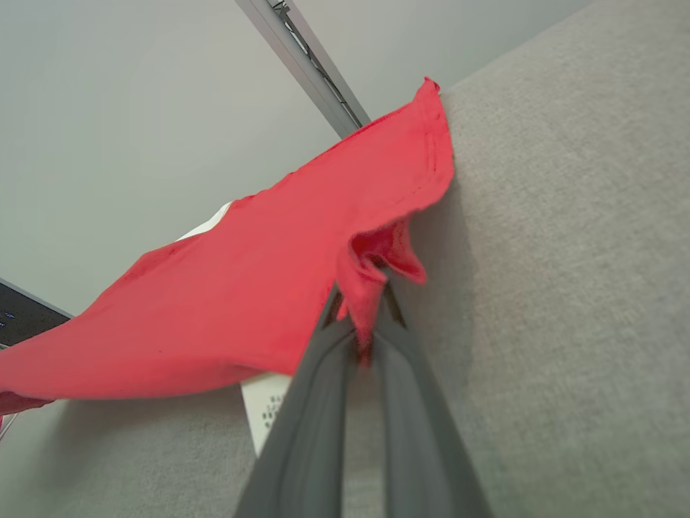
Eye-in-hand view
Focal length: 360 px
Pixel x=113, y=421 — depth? about 0.266 metres
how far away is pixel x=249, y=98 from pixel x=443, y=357 about 0.589 metres
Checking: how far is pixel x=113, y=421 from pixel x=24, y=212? about 0.791 metres
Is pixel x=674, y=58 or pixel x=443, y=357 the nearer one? pixel x=443, y=357
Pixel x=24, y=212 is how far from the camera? about 0.799 metres
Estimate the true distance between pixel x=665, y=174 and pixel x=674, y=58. about 0.090 metres
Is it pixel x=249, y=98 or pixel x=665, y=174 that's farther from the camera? pixel x=249, y=98
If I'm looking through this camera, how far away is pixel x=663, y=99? about 0.152 metres
